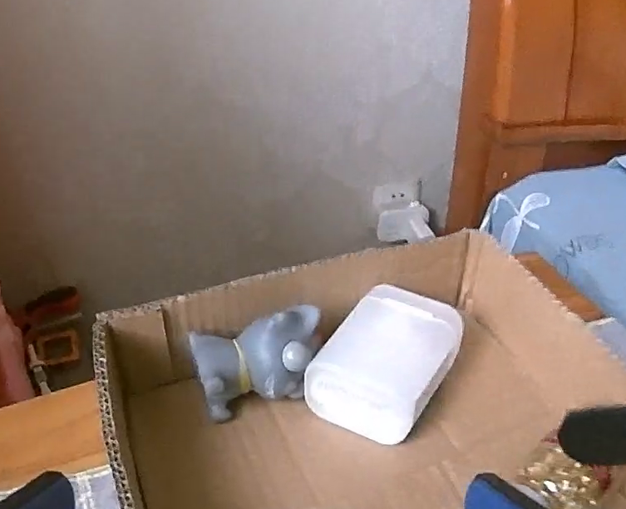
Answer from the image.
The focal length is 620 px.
From where the picture was taken, the grey elephant figurine located at <257, 361> is about 328 mm away.
The nearer to the camera, of the jar located at <560, 481> and the white plastic container located at <386, 373>, is the jar.
The camera's distance to the open cardboard box located at <124, 440> comes out to 267 mm.
The depth of the spot at <5, 34> is 688 mm.
The distance from the white plastic container located at <386, 373> to the jar located at <560, 481> is 108 mm.
How much farther the spot at <529, 130> is than the spot at <277, 457> from the camera: 468 mm.
The Euclidean distance from the grey elephant figurine located at <257, 361> to the spot at <277, 457> measures 53 mm.
